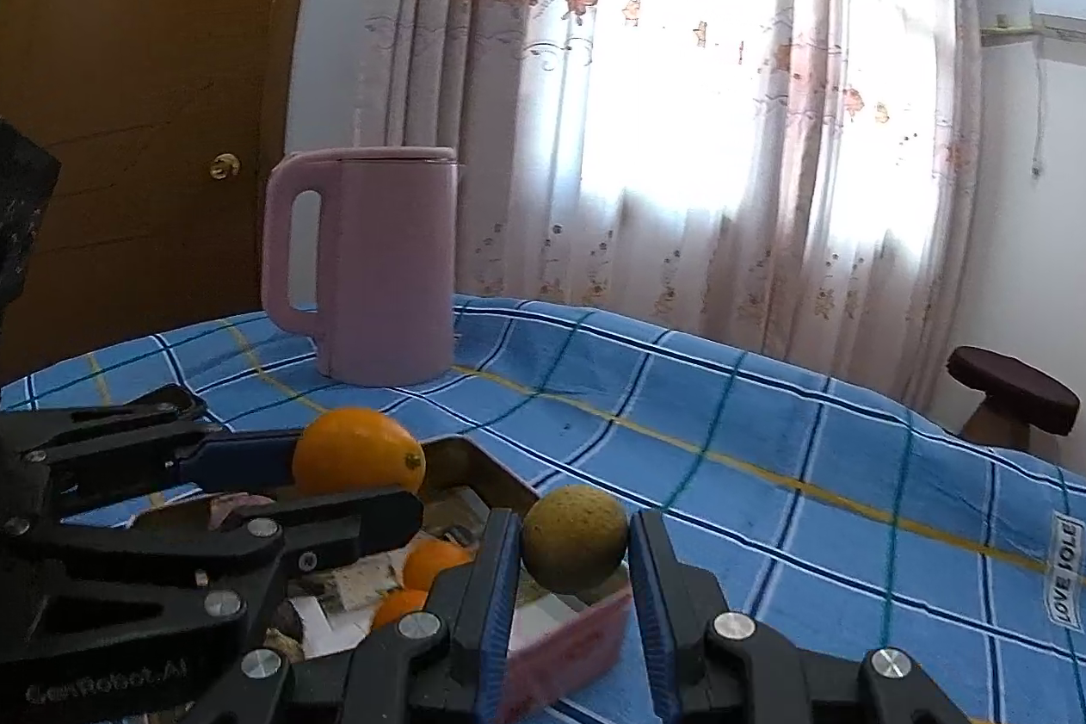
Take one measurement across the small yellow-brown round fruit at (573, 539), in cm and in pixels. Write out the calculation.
Real size ≈ 2.5 cm
Endpoints: (573, 485), (573, 592)
Size in the image = 592 - 485 = 107 px
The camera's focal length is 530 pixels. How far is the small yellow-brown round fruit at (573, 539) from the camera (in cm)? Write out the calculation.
Distance from the camera = focal length × real size / size in the image = 530 × 2.5 / 107 = 12.4 cm
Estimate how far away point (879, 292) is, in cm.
176.0
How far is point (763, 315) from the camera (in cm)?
139.5
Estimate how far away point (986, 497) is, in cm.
28.7
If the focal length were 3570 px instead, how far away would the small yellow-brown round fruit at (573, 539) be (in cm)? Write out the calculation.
Distance from the camera = focal length × real size / size in the image = 3570 × 2.5 / 107 = 83.4 cm
